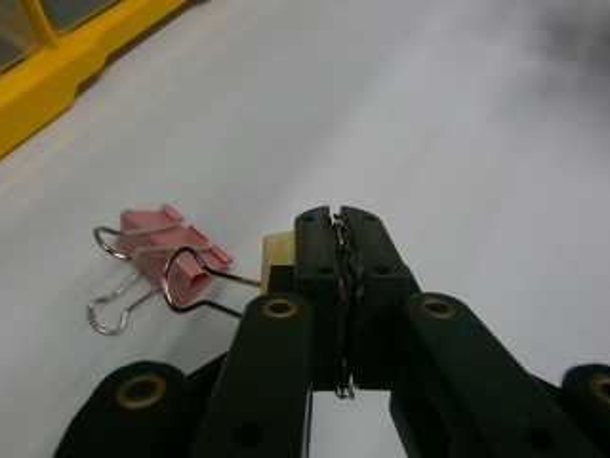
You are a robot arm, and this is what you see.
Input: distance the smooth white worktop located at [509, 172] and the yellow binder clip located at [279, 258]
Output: 17.6 centimeters
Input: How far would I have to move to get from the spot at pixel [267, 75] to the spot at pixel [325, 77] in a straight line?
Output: 3.5 centimeters
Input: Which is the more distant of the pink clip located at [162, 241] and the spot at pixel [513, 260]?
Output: the spot at pixel [513, 260]
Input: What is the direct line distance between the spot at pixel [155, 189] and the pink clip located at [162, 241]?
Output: 4.4 centimeters
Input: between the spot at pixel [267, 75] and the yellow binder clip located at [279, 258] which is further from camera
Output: the spot at pixel [267, 75]
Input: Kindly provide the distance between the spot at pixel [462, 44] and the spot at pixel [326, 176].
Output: 15.5 centimeters
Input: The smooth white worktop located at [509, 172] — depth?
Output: 22.9 centimeters
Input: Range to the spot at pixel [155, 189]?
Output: 19.6 centimeters
